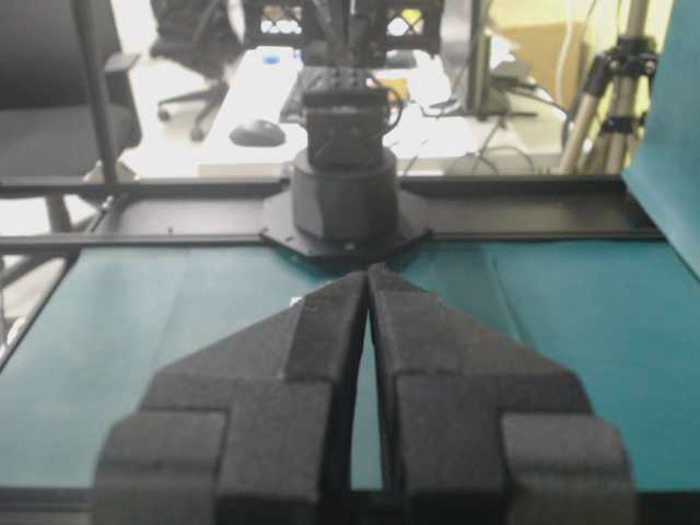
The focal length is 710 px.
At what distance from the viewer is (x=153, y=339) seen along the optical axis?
0.671 m

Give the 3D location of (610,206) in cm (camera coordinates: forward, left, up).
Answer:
(92.1, -34.4, 8.6)

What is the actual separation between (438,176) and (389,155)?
0.160m

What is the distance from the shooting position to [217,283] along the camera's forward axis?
75.6 centimetres

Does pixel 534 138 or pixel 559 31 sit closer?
pixel 534 138

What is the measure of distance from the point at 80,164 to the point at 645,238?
4.681 feet

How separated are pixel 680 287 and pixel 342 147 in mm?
389

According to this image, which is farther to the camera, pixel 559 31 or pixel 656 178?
pixel 559 31

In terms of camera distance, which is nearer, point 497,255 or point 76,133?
point 497,255

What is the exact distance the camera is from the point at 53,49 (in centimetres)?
209.8

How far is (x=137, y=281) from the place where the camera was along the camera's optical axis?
0.760 m

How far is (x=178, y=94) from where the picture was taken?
11.166ft

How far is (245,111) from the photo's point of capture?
54.78 inches

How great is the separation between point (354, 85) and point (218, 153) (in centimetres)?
50.9

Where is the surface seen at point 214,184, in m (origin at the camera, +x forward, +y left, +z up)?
(0.967, 0.178, 0.120)

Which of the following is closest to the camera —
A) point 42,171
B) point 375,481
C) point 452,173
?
point 375,481

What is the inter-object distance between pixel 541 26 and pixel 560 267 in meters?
1.556

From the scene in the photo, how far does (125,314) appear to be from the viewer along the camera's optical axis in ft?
2.319

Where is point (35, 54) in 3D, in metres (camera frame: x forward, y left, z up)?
(2.092, 0.914, 0.644)

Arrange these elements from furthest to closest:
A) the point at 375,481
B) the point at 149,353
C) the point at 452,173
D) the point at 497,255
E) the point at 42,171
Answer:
the point at 42,171 > the point at 452,173 > the point at 497,255 > the point at 149,353 > the point at 375,481

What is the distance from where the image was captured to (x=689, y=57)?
30.90 inches

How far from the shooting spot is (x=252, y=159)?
3.955ft

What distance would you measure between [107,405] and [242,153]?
0.713m
